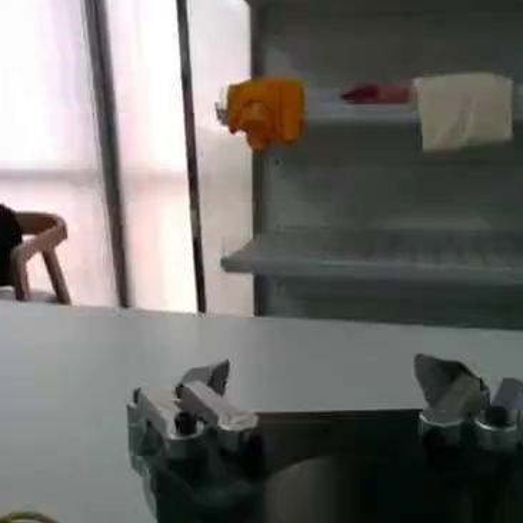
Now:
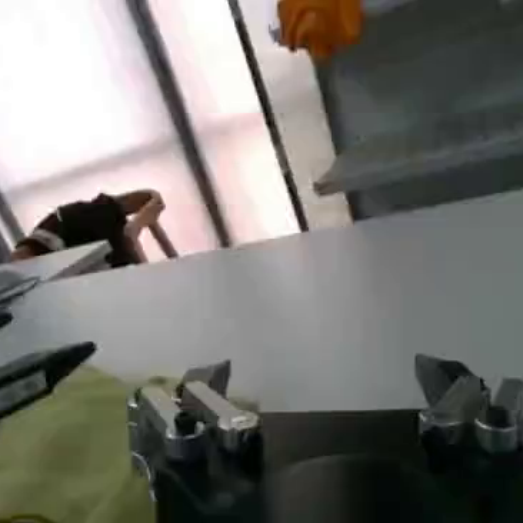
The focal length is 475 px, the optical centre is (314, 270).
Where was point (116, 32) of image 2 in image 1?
[69, 56]
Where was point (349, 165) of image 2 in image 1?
[265, 249]
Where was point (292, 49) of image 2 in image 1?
[232, 130]
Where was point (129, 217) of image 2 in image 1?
[24, 238]
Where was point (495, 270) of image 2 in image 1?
[346, 402]
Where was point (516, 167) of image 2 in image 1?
[411, 290]
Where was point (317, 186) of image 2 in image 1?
[226, 261]
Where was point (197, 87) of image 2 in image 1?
[136, 133]
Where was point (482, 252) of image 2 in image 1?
[341, 379]
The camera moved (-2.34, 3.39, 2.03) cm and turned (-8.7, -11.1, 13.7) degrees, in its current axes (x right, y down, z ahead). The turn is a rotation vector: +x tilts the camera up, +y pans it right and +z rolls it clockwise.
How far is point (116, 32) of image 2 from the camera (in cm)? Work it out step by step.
In image 1: (69, 56)
Lens distortion: small
With the camera's turn undone = (69, 56) rotated by (8.7, 11.1, -13.7) degrees = (113, 41)
Shift in y = 41 − 32 = 9 px, too small to triangulate
Estimated depth ≈ 184.3 cm
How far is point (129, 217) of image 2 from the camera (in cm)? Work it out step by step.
In image 1: (24, 238)
Lens distortion: small
With the camera's turn undone = (24, 238) rotated by (8.7, 11.1, -13.7) degrees = (128, 225)
Shift in y = 225 − 217 = 8 px, too small to triangulate
Estimated depth ≈ 203.1 cm
